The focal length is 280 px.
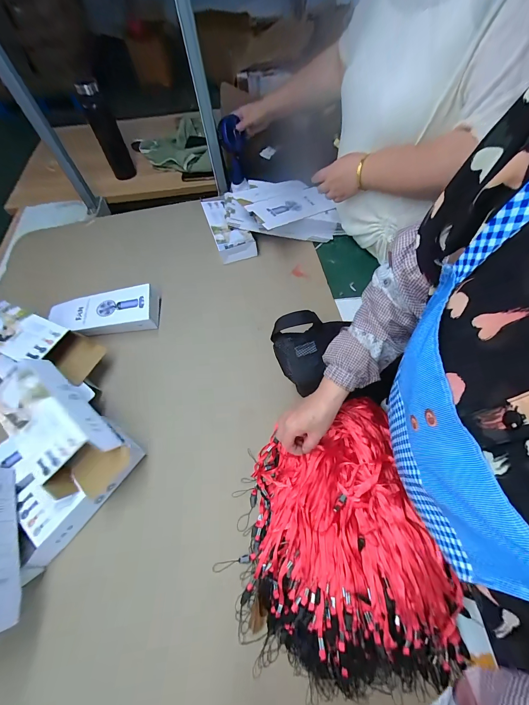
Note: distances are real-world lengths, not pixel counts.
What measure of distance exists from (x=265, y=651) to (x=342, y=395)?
380 millimetres

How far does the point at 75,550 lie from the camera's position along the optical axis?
527 mm

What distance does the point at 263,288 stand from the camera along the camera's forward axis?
76.7 cm

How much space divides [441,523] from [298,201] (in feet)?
2.48

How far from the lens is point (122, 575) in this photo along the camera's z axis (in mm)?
523

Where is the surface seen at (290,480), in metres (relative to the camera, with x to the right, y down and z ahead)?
(0.043, 0.211, 0.469)

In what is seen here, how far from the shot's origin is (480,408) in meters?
0.21

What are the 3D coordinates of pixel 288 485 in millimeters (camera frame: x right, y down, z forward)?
(40, 218, 465)

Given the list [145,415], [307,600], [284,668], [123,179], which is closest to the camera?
[307,600]

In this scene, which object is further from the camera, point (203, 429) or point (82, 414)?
point (203, 429)

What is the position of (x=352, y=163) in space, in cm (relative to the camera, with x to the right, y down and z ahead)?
(18.5, -39.8, 59.9)

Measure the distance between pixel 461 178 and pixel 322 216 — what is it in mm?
555

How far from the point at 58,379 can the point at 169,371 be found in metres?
0.21

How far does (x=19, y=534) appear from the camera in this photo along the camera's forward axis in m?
0.45

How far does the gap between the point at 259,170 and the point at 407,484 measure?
91.9 centimetres

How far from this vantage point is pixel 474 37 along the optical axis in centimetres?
41.3

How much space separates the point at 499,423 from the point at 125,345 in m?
0.66

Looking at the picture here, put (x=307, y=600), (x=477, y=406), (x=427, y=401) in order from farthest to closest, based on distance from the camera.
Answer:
(x=307, y=600) > (x=427, y=401) > (x=477, y=406)

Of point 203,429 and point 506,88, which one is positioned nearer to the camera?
point 506,88

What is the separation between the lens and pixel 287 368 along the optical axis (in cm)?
53.6

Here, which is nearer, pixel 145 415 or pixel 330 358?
pixel 330 358

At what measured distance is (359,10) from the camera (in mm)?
630

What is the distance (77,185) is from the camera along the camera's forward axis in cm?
86.8
